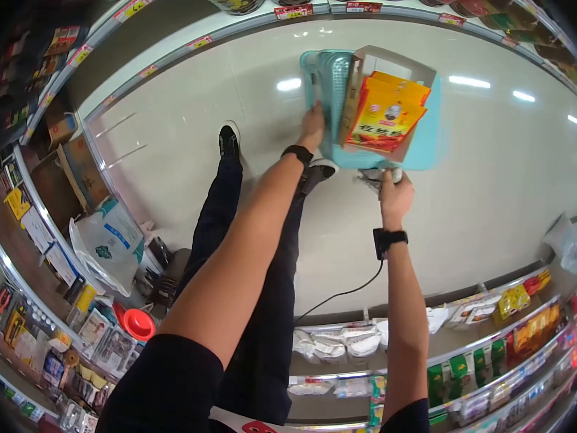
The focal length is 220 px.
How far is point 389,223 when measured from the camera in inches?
15.13

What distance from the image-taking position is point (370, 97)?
0.32 metres

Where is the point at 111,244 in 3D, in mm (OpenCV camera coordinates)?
(-788, 117, 751)

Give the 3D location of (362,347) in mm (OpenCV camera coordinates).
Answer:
(566, 997, 1414)

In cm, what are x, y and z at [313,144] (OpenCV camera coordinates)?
(4.9, -14.0, 41.3)

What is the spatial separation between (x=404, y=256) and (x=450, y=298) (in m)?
1.62

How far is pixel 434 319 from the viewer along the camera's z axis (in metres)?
1.32

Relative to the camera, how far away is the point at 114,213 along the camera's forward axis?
0.84 metres

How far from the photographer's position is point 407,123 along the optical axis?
35.5 centimetres

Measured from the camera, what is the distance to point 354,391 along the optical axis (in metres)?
1.16

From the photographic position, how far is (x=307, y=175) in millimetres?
404

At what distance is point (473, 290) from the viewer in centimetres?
137.2

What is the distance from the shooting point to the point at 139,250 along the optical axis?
928 millimetres

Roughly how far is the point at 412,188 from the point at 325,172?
0.54m

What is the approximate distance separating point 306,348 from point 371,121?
5.401 ft
